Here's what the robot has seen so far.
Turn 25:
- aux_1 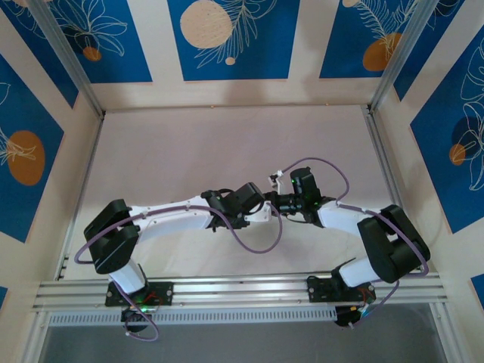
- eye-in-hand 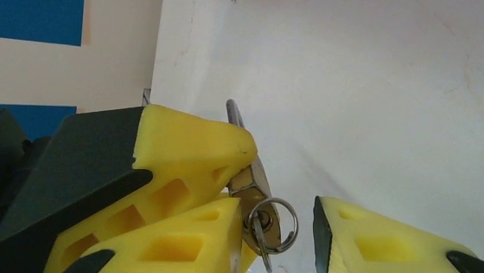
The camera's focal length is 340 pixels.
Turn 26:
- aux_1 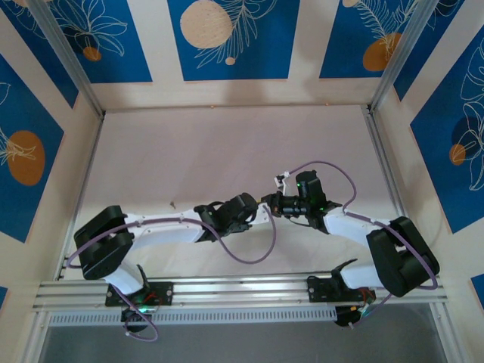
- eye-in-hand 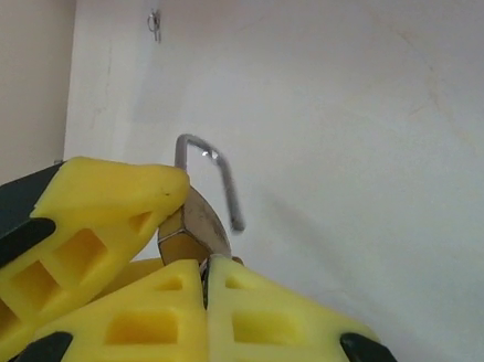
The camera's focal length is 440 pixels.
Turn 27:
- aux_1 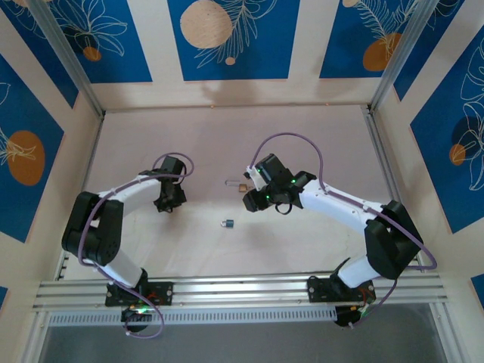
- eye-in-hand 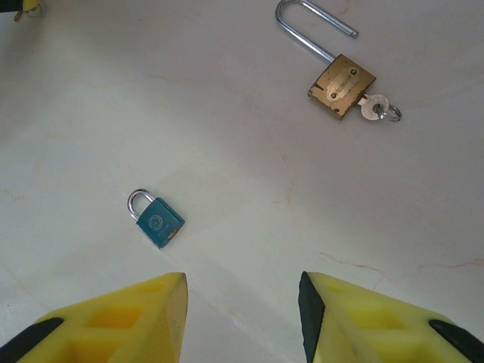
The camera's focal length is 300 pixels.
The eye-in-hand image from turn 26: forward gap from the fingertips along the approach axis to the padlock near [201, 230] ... 19 mm
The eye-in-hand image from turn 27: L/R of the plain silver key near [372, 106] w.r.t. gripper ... right
